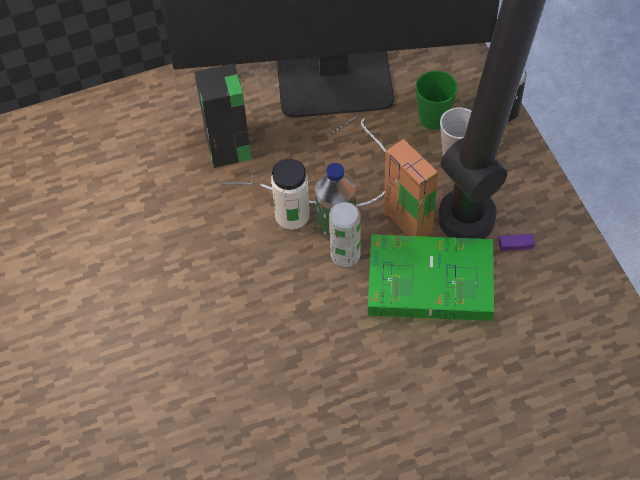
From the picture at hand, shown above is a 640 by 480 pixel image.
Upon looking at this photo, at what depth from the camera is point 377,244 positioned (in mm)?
2083

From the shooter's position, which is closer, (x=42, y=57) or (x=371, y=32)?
(x=371, y=32)

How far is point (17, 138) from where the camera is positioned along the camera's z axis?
227.3 centimetres

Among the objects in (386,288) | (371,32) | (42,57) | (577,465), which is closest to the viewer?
(577,465)

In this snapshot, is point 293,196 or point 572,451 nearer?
point 572,451

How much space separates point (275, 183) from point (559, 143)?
1.216m

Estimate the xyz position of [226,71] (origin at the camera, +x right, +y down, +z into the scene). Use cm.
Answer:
(-16.6, -29.8, 209.2)

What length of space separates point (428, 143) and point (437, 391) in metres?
0.516

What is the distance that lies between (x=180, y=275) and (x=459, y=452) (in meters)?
0.582

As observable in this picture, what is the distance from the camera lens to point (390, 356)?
2000 mm

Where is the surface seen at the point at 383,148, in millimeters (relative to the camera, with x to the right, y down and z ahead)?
(120, -173, 2231)

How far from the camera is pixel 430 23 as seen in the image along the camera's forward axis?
87.02 inches

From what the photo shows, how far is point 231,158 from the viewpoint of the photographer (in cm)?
221.1

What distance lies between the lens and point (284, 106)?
7.498 ft

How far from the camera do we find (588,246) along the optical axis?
6.914 feet

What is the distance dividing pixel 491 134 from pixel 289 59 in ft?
1.715

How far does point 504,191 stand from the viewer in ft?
7.140
